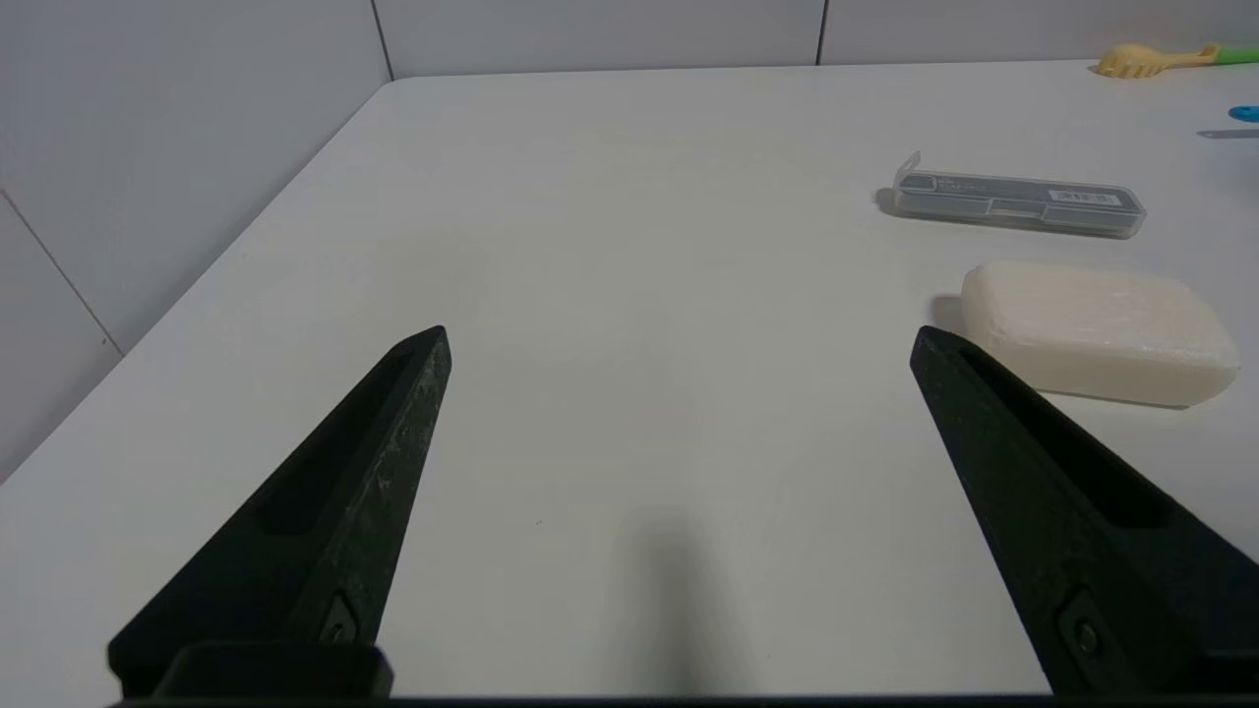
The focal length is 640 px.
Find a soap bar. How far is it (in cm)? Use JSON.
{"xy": [1097, 329], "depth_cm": 26.7}
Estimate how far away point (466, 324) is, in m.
0.340
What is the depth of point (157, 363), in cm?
32.5
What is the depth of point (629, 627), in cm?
21.7
